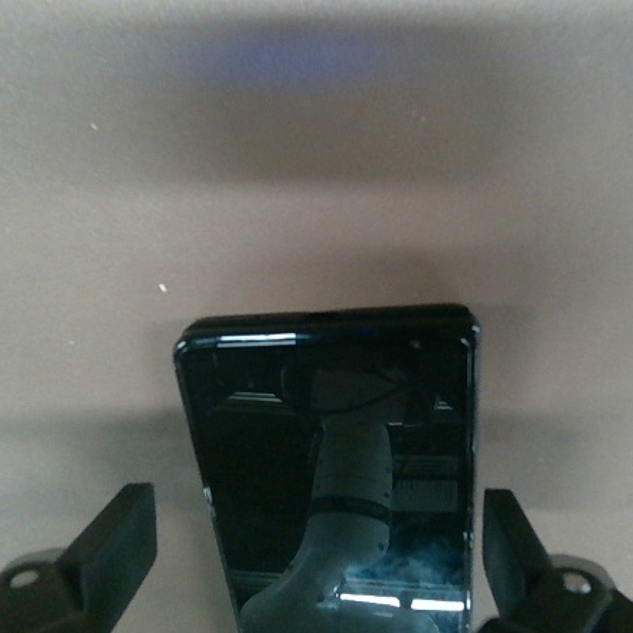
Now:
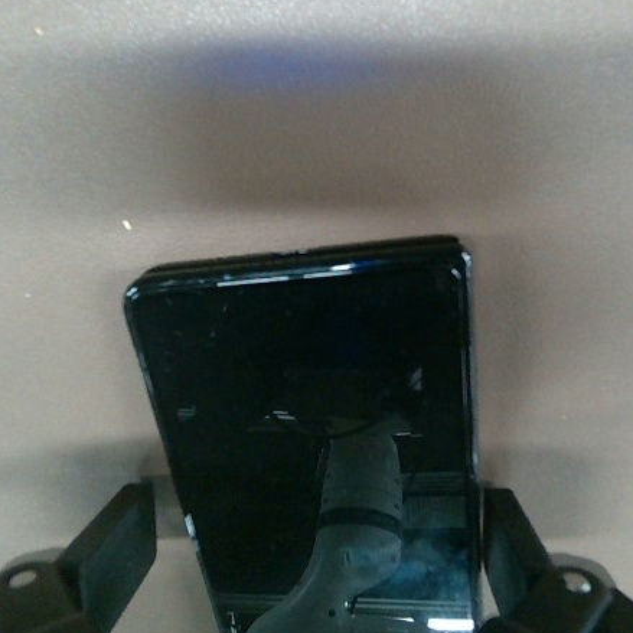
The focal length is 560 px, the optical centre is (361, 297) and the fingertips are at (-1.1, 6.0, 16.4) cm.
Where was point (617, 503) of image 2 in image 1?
[607, 479]
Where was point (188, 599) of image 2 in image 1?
[202, 566]
